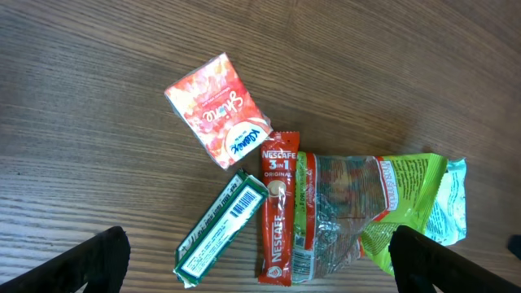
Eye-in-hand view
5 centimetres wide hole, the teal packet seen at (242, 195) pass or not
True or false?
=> true
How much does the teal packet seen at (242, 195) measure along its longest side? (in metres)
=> The span of the teal packet seen at (242, 195) along its longest direction is 0.099 metres.
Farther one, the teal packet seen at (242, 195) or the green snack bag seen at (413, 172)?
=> For the teal packet seen at (242, 195) versus the green snack bag seen at (413, 172), the deeper object is the green snack bag.
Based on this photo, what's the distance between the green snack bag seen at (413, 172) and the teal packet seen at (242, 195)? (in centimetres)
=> The distance from the green snack bag seen at (413, 172) to the teal packet seen at (242, 195) is 17.2 centimetres.
